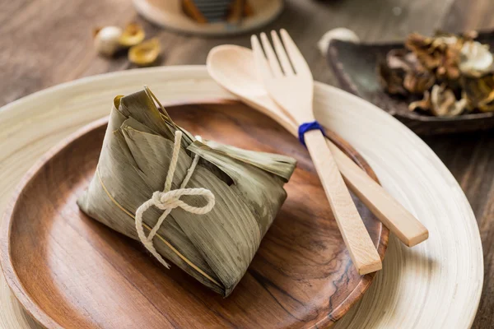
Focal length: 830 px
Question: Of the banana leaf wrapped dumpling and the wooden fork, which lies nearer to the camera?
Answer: banana leaf wrapped dumpling

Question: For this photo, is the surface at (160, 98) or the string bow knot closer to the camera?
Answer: string bow knot

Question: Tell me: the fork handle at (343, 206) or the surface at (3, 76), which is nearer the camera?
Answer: fork handle at (343, 206)

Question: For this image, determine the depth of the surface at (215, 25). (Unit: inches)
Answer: 26.6

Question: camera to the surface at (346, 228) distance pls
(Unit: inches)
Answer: 16.0

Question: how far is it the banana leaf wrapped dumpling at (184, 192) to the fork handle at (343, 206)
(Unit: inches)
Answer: 3.3

